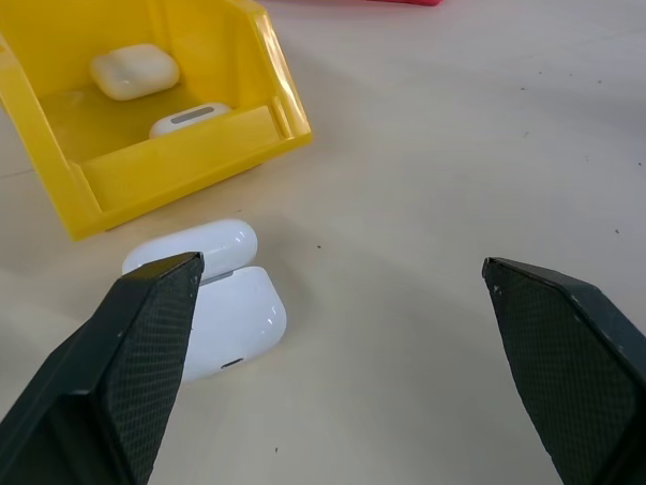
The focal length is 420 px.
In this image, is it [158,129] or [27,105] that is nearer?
[27,105]

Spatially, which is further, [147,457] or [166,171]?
[166,171]

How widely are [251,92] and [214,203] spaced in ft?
0.215

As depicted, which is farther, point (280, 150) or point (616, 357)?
point (280, 150)

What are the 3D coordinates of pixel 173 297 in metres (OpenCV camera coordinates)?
(-0.029, 0.011, 0.081)

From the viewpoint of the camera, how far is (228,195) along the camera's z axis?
24.1 cm

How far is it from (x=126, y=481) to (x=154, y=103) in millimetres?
264

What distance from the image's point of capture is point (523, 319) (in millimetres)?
86

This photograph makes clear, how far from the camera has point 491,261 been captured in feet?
0.331

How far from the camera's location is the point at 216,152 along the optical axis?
8.12 inches

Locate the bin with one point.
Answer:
(144, 125)

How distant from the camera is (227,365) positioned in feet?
0.531

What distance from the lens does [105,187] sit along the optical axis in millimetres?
183

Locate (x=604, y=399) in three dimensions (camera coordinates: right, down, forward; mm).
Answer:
(42, 24, 63)

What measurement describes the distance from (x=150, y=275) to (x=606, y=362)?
7.7cm

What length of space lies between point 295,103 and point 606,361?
0.613 ft

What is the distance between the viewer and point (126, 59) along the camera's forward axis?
0.893ft

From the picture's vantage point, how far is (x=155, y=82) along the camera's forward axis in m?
0.271
